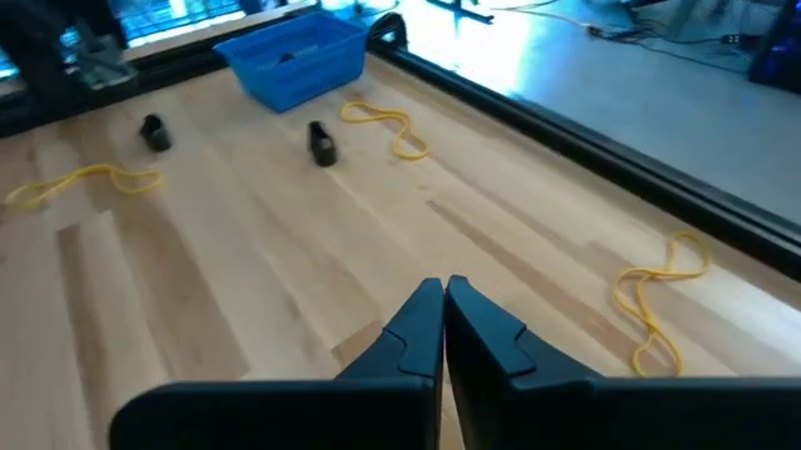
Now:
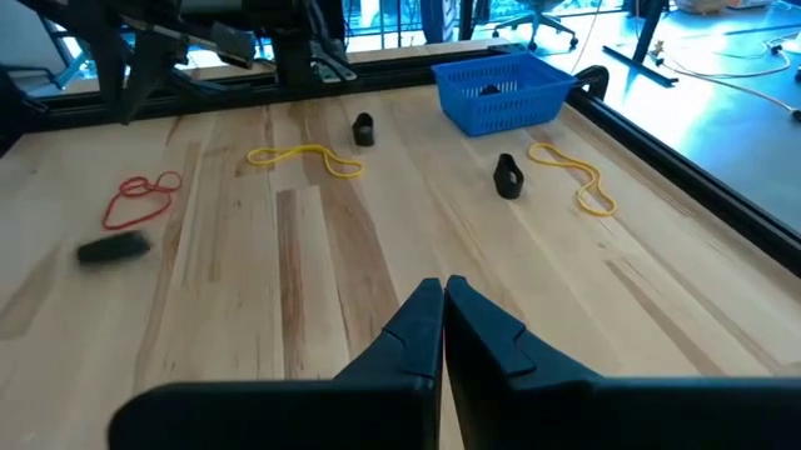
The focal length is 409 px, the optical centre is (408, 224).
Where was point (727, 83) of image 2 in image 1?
[534, 11]
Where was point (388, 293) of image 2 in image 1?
[209, 306]
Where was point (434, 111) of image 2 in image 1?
[236, 95]
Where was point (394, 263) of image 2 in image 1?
[212, 270]
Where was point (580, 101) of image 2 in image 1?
[387, 53]
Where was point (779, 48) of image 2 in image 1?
out of view
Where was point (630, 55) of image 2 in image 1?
[450, 1]
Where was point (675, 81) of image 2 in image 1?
[491, 18]
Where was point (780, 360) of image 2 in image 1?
[578, 245]
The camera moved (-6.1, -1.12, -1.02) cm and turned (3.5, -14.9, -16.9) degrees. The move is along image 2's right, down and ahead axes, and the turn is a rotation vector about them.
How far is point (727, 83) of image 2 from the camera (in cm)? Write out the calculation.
In image 1: (534, 11)
Lens distortion: small
Without the rotation = (534, 11) rotated by (-3.5, 14.9, 16.9) degrees = (720, 81)
Shift in x = 720 − 727 = -7 px, too small to triangulate
Depth by eye ≈ 266.9 cm
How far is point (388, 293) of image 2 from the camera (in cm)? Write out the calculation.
In image 1: (209, 306)
Lens distortion: small
Without the rotation = (209, 306) rotated by (-3.5, 14.9, 16.9) degrees = (309, 281)
Shift in x = 309 − 388 = -79 px
Pixels from centre = 309 − 408 = -99 px
Depth = (focal length × move right − pixels from centre × move ahead) / shift = (409 × (-6.1) − (-99) × (-1.02)) / (-79) = (-2494.9 − 100.98) / (-79) = -2595.88 / (-79) = 32.9 cm
